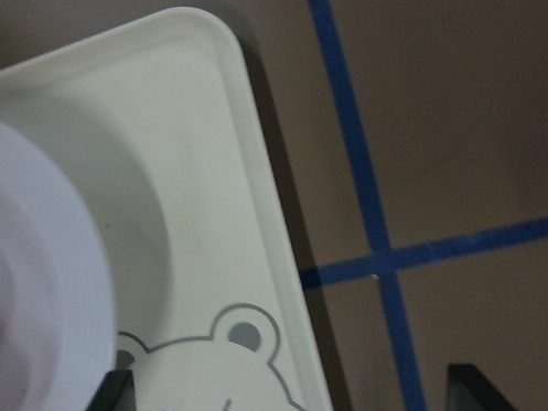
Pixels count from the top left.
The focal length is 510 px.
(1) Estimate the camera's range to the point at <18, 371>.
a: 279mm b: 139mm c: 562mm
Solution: a
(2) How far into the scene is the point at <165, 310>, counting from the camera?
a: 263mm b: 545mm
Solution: a
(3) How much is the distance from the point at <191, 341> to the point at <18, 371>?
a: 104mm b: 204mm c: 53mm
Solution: a
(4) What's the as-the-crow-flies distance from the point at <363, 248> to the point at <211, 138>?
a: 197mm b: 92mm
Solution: b
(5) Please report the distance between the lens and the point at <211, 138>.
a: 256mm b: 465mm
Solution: a
